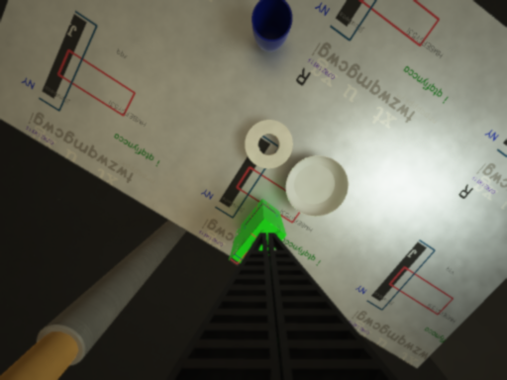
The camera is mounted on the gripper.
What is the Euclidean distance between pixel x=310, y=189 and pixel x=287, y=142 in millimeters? 83 millimetres.
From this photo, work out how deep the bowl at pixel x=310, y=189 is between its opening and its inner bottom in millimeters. 19 millimetres.
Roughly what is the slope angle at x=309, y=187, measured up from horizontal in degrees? 0 degrees.
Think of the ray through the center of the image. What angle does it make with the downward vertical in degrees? 12 degrees.
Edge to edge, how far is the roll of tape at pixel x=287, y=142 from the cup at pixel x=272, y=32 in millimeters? 89 millimetres.
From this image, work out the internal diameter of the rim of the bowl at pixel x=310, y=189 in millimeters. 91 millimetres.
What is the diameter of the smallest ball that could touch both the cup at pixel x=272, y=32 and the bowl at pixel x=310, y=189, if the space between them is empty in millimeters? 151 millimetres.
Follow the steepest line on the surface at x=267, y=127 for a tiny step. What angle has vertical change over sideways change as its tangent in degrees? 0 degrees.
